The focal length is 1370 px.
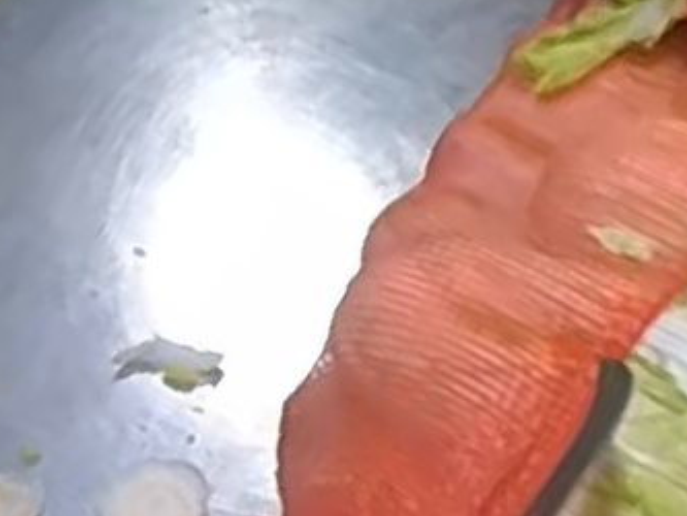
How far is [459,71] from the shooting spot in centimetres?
102.2

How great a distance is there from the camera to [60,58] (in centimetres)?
99.3

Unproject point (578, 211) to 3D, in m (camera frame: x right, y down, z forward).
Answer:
(0.115, -0.023, 0.717)

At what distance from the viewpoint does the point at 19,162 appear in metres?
0.924

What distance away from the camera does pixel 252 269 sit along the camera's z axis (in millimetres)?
889

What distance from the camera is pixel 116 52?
1.006 m

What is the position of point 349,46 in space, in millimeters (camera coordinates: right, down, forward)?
(2, -157, 1039)

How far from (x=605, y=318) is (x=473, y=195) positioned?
0.228 metres

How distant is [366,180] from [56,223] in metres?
0.214

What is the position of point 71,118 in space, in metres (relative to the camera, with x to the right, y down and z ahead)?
(-0.192, -0.099, 0.954)

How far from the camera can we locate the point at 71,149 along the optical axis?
3.080 feet

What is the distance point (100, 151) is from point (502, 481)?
493 millimetres

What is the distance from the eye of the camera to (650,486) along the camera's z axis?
56.6 cm

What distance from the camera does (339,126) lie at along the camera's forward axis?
98.0 cm

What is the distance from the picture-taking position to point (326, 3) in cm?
107.3
